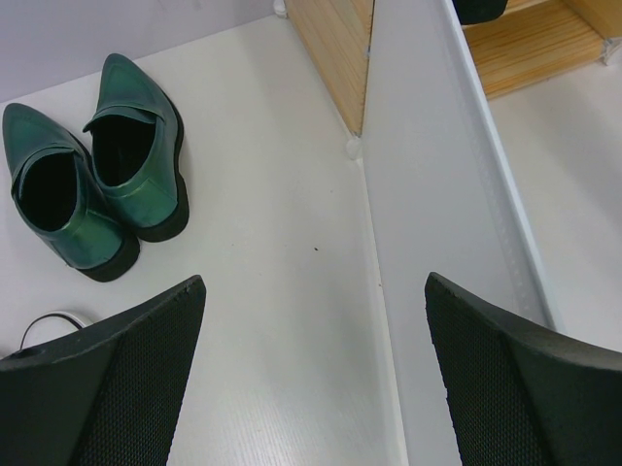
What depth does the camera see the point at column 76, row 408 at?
Roughly 7.1 cm from the viewpoint.
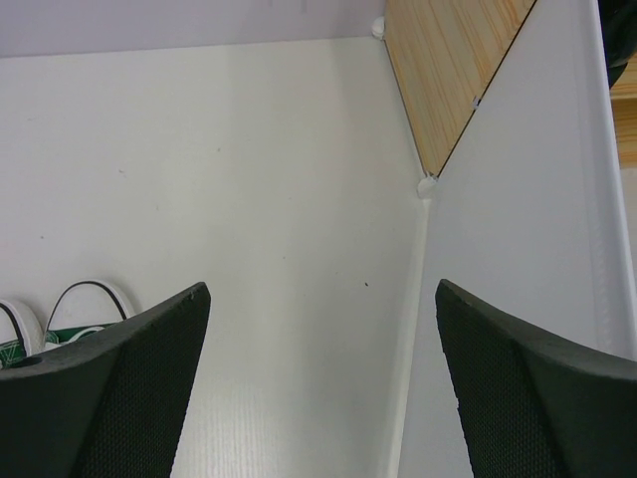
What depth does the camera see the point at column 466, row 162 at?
Roughly 38.7 cm from the viewpoint.
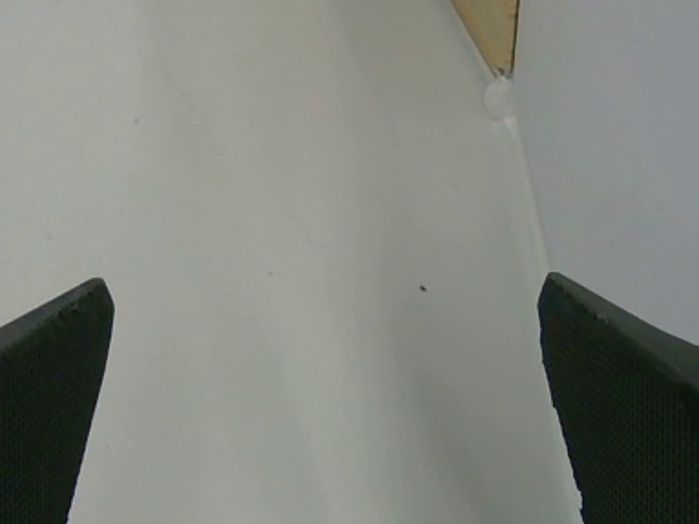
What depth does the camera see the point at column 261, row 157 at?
Roughly 53.4 cm from the viewpoint.
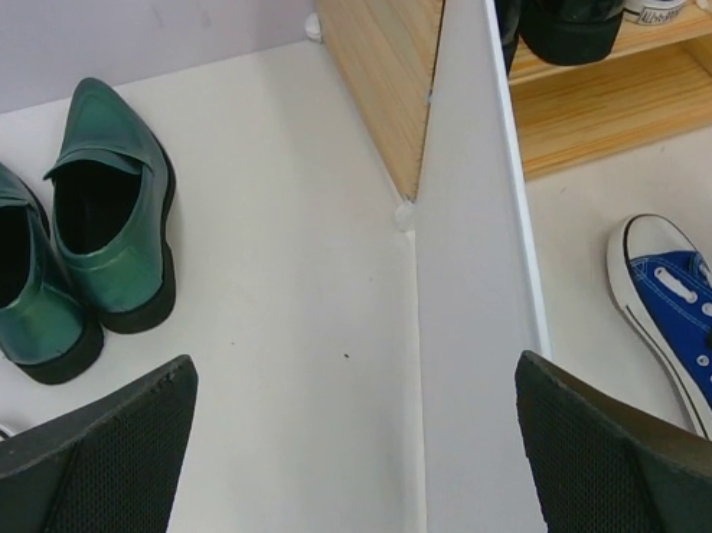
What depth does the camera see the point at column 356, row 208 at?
Roughly 58.8 cm from the viewpoint.
